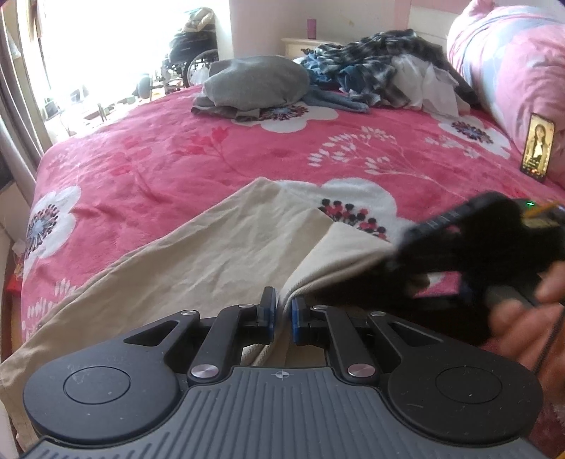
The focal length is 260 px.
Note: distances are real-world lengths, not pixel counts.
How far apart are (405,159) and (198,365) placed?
43.7 centimetres

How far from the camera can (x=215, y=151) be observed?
44.7 centimetres

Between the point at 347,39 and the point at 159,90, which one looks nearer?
the point at 347,39

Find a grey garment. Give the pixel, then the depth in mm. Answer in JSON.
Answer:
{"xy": [254, 85], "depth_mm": 552}

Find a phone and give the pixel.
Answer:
[537,148]

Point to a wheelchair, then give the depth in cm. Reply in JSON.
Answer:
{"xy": [194, 53], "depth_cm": 176.0}

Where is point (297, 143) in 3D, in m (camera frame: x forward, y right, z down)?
(0.447, 0.024, -0.151)

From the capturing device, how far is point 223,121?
0.55 meters

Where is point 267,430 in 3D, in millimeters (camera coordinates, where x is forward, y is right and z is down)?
(42, -3, 41)

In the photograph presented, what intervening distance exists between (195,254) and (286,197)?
0.13 meters

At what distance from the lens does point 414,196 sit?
333 millimetres

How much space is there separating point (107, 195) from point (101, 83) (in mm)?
2222

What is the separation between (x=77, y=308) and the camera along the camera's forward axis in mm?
190

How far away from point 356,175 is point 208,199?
213 millimetres

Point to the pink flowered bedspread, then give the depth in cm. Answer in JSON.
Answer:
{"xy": [198, 155], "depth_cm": 44.1}

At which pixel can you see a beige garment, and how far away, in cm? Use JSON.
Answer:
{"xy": [198, 254], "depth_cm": 25.0}

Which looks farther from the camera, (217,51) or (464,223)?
(217,51)

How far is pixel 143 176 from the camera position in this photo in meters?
0.40

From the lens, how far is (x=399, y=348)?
0.219ft

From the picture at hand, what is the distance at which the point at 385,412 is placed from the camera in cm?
4.6

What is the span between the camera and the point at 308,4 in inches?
55.83

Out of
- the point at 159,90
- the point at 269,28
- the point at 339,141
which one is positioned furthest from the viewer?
the point at 159,90

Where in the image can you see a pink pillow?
(512, 64)
